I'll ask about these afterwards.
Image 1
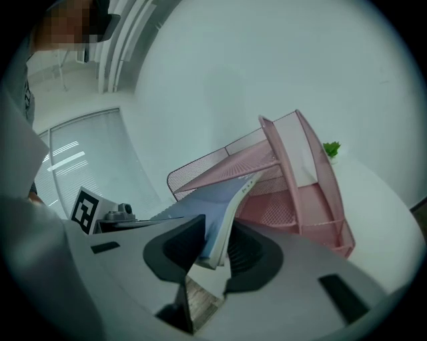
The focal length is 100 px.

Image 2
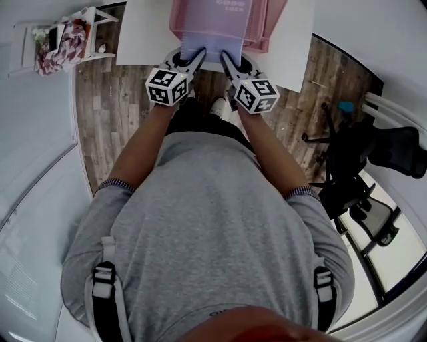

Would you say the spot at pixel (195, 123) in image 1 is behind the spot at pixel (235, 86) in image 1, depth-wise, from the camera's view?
Yes
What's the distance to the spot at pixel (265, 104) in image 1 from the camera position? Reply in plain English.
Close to 43.9 centimetres.
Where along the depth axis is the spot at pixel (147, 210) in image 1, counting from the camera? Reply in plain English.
Roughly 110.8 centimetres.
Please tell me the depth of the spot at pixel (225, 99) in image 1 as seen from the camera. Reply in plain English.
I'd estimate 54.2 centimetres.
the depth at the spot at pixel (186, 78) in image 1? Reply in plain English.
Depth: 61.3 centimetres.
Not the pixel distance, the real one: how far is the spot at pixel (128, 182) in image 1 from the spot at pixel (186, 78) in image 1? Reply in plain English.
Close to 129.4 centimetres.
